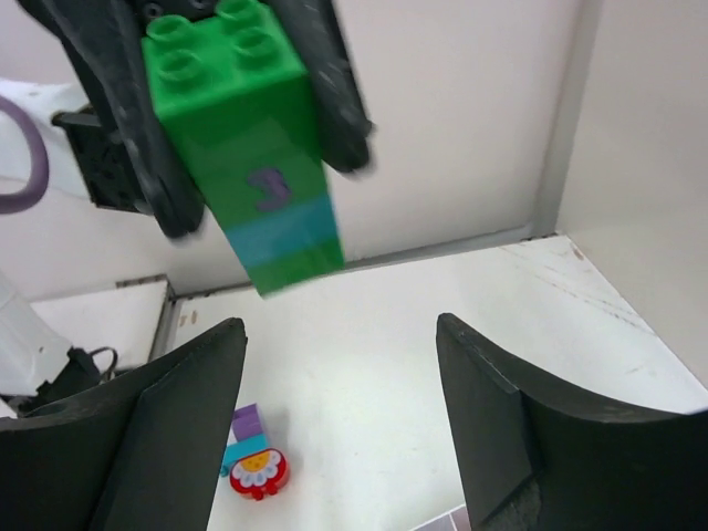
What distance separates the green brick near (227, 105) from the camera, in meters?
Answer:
0.089 m
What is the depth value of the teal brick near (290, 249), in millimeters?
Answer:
127 mm
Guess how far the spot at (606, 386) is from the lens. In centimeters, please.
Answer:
54.9 cm
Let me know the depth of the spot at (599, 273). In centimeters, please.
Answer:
70.2 cm
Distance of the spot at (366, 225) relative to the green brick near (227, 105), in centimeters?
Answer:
74.7 cm
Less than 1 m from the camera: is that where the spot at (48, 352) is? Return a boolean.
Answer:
true
